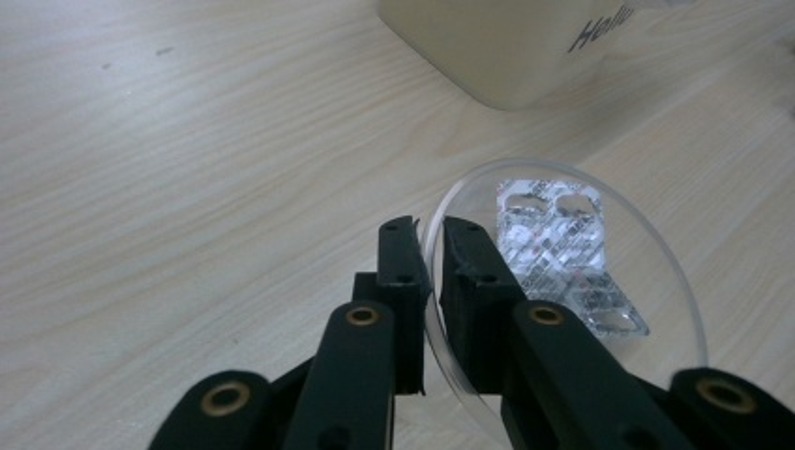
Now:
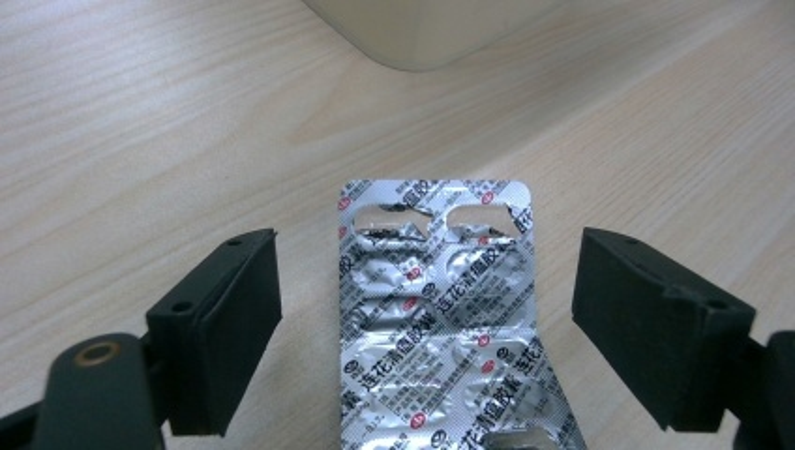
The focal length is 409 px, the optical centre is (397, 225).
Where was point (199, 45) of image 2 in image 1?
[365, 88]
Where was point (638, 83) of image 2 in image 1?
[651, 122]
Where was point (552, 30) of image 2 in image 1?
[591, 83]
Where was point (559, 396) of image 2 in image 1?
[625, 300]
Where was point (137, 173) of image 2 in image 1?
[351, 172]
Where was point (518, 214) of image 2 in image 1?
[594, 201]
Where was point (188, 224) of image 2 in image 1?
[390, 204]
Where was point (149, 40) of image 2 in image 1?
[332, 84]
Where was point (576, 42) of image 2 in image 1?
[608, 92]
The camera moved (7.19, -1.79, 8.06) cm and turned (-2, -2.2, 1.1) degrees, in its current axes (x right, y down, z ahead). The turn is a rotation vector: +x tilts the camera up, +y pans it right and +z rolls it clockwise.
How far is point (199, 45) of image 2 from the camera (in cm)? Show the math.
Same point in image 1: (365, 88)
Lens distortion: small
Without the rotation = (365, 88) rotated by (2, 2.2, -1.1) degrees = (378, 73)
Parallax in x = 378 - 199 = 179 px
Pixels from centre = 378 - 397 = -19 px
Depth = (focal length · move right - pixels from centre · move ahead) / parallax = (409 · 7.19 - (-19) · 8.06) / 179 = (2940.71 - (-153.14)) / 179 = 3093.85 / 179 = 17.3 cm
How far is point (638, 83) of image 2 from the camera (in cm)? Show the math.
Same point in image 1: (651, 122)
Lens distortion: small
Without the rotation = (651, 122) rotated by (2, 2.2, -1.1) degrees = (674, 99)
Parallax in x = 674 - 638 = 36 px
Pixels from centre = 674 - 397 = 277 px
Depth = (focal length · move right - pixels from centre · move ahead) / parallax = (409 · 7.19 - 277 · 8.06) / 36 = (2940.71 - 2232.62) / 36 = 708.09 / 36 = 19.7 cm
